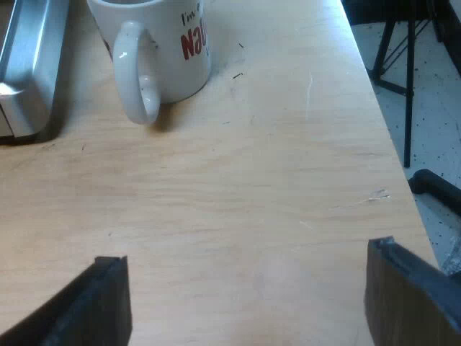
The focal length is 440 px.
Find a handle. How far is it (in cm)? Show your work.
Pixel: (138, 91)
Opposite edges: (125, 22), (144, 123)
Apparent size = sqrt((144 - 125)^2 + (123 - 22)^2) = 103 px
Actual size: about 6.9 cm
Distance = focal length * actual size / apparent size = 440 * 6.9 / 103 = 29.5 cm
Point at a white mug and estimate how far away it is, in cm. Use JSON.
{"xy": [155, 39], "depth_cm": 30.9}
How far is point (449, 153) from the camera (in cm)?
125.3
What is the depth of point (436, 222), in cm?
113.7
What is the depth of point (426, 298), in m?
0.083
